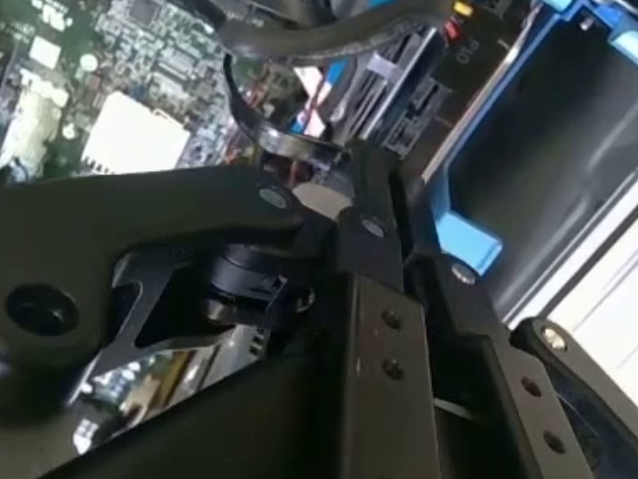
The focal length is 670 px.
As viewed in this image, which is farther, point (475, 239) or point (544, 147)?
point (544, 147)

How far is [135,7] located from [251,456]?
0.292 m

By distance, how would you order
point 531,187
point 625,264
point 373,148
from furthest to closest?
1. point 625,264
2. point 531,187
3. point 373,148

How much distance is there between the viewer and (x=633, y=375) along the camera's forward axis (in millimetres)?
399

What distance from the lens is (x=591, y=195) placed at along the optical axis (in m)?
0.201

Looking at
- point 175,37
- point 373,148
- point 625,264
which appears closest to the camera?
point 373,148

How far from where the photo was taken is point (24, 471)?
0.067 m

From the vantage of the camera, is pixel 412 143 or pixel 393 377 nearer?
pixel 393 377

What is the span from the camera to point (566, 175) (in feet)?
0.731

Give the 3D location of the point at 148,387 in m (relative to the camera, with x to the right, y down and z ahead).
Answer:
(-0.105, 0.091, 0.422)

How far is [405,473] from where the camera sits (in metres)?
0.071

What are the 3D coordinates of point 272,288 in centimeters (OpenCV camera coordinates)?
(-0.8, 0.8, 11.2)

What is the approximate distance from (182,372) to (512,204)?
0.233m

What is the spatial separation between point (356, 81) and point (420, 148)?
0.056 meters

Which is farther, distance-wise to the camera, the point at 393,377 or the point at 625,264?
the point at 625,264

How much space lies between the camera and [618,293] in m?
0.374

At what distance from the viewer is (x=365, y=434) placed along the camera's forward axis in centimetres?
7.3

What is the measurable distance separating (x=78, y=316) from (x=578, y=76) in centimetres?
22.9

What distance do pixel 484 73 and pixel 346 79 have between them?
75 millimetres

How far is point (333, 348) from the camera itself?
8.9cm

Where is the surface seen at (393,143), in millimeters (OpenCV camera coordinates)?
(22, -29, 197)

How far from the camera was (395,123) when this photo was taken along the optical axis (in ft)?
0.637

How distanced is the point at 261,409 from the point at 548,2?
13.4 centimetres
